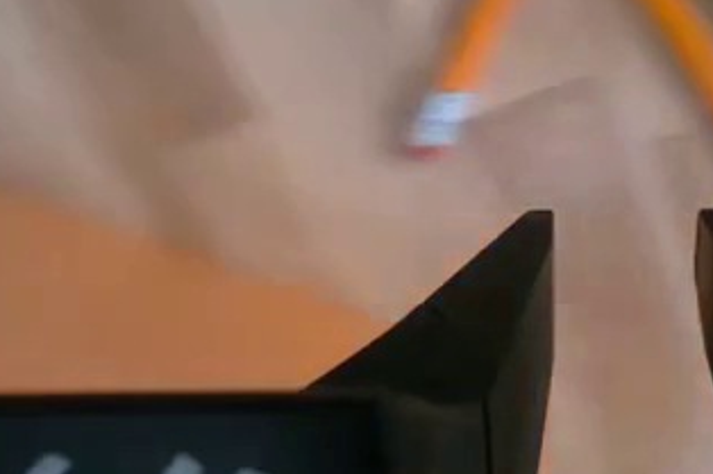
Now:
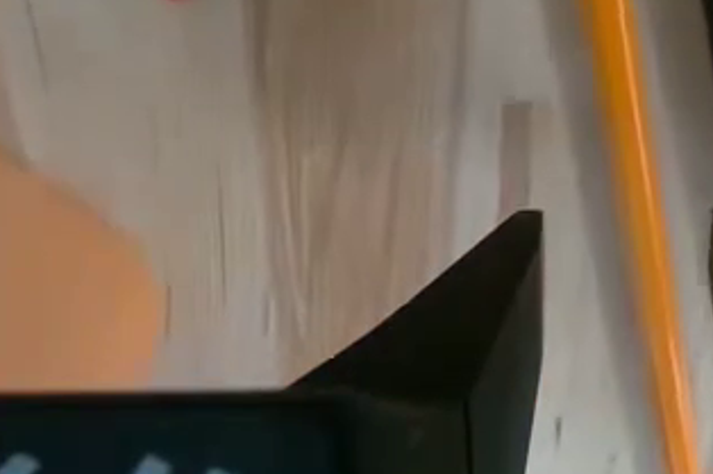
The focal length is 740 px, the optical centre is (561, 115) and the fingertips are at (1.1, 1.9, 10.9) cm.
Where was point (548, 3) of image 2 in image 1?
[657, 67]
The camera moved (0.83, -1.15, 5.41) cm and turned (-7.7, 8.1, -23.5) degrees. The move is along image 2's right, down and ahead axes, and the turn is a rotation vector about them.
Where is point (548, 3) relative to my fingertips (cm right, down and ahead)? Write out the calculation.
Match in image 1: (657, 67)
Lens distortion: small
Without the rotation = (657, 67) rotated by (7.7, -8.1, 23.5) degrees = (587, -9)
Parallax in x = 587 - 548 = 39 px
Pixels from centre = 587 - 561 = 26 px
Depth = (focal length * move right - pixels from centre * move ahead) / parallax = (740 * 0.83 - 26 * 5.41) / 39 = (614.2 - 140.66) / 39 = 473.54 / 39 = 12.1 cm
Right of the camera = (x - centre x) * depth / focal length = (548 - 561) * 12.1 / 740 = -0.2 cm
Down from the camera = (y - centre y) * depth / focal length = (3 - 115) * 12.1 / 740 = -1.8 cm
From the fingertips = (right, down, depth) - fingertips = (-0.2, -1.8, 12.1) - (1.1, 1.9, 10.9) = (-1.3, -3.7, 1.2) cm
Is that point where the fingertips would close? no
